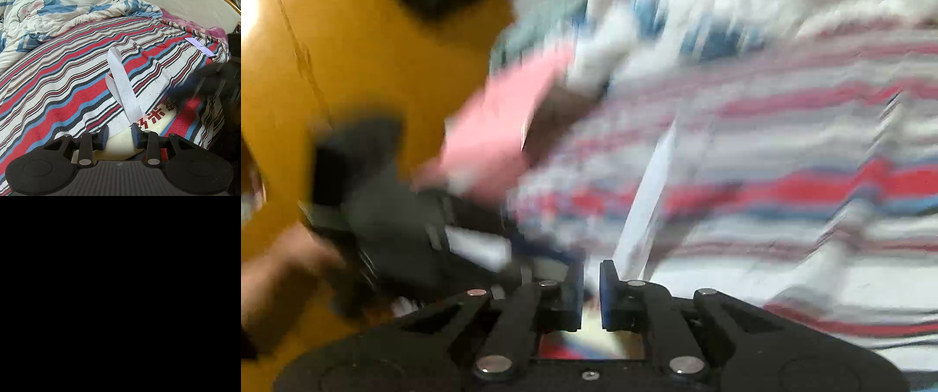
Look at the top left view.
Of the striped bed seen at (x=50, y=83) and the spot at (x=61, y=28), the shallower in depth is the striped bed seen at (x=50, y=83).
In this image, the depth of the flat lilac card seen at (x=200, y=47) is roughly 38.3cm.
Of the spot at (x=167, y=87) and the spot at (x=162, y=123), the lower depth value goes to the spot at (x=162, y=123).
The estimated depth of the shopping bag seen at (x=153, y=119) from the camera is 16.7cm.
